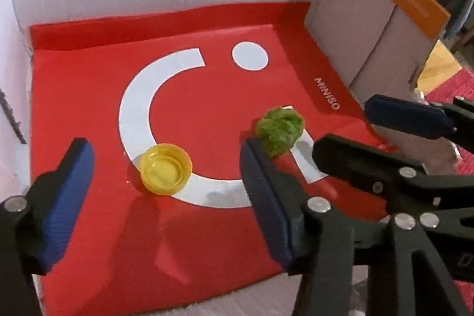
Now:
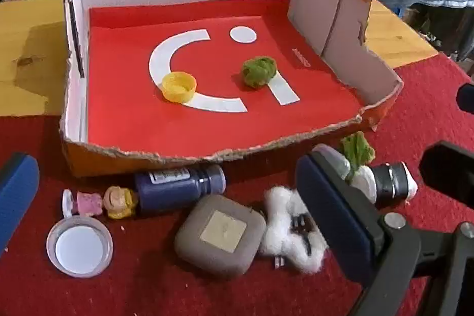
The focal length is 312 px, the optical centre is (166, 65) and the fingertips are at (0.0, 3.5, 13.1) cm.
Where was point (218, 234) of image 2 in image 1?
out of view
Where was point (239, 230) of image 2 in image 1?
out of view
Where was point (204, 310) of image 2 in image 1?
out of view
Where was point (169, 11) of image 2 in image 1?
[147, 24]
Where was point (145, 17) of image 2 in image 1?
[112, 33]
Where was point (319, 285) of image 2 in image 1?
out of view
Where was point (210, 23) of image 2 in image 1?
[205, 38]
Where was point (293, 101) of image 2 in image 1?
[323, 175]
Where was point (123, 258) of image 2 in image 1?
out of view
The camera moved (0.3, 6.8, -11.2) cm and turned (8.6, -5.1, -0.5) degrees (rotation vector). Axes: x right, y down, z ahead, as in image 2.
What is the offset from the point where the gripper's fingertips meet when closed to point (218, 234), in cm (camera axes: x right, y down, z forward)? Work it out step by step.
Same point in image 1: out of view, so can't triangulate
Depth by eye ≈ 16.4 cm
Right of the camera ≈ 3.1 cm
Down from the camera ≈ 10.0 cm
From the fingertips = (right, down, depth) - fingertips = (3.1, 10.0, 16.4) - (0.0, 3.5, 13.1) = (3.1, 6.5, 3.3) cm
Would closing now pinch that exact spot? no
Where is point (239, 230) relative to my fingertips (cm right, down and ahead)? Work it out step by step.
Same point in image 1: out of view, so can't triangulate
Depth by eye ≈ 16.5 cm
Right of the camera ≈ 4.4 cm
Down from the camera ≈ 9.9 cm
From the fingertips = (right, down, depth) - fingertips = (4.4, 9.9, 16.5) - (0.0, 3.5, 13.1) = (4.4, 6.4, 3.4) cm
Would closing now pinch that exact spot? no
